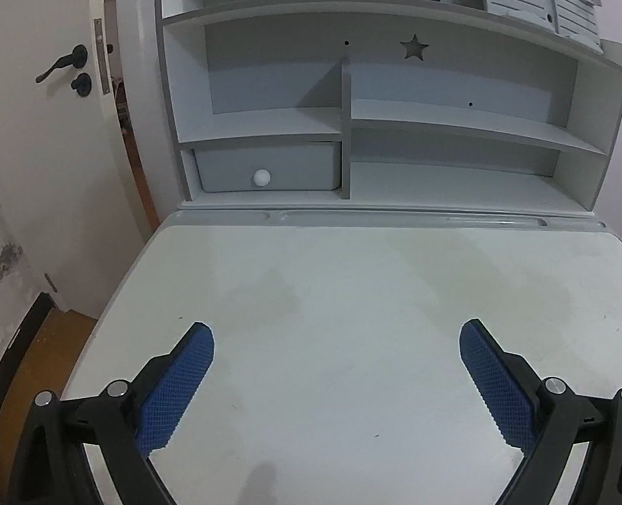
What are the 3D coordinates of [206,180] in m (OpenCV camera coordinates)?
(-0.169, -0.113, 0.462)

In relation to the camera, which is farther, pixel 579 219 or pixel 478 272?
pixel 579 219

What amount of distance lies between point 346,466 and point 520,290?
0.860 feet

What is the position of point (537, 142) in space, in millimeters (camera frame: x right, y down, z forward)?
(337, -163, 344)

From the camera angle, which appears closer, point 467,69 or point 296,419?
point 296,419

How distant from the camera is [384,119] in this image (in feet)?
1.191

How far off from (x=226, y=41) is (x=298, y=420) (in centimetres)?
55.0

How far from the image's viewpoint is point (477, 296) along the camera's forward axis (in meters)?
0.287

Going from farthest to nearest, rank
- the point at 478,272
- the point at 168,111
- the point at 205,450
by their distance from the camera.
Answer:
the point at 168,111, the point at 478,272, the point at 205,450

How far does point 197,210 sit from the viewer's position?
0.443m

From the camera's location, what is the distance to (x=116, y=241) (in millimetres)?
675

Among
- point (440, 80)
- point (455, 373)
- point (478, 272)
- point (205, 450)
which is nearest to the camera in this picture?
point (205, 450)

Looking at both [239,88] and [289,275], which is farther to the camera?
[239,88]

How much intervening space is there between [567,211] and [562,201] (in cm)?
4.1

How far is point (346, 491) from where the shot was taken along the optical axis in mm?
162

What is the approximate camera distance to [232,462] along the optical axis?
7.12 inches

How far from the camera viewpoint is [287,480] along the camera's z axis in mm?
170

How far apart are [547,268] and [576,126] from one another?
365 millimetres

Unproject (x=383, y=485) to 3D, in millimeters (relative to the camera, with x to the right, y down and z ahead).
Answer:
(46, 163, 162)

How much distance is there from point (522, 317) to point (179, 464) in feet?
1.124

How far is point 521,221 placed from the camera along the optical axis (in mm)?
386

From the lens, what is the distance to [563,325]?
0.239 metres

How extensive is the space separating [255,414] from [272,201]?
30.4 cm
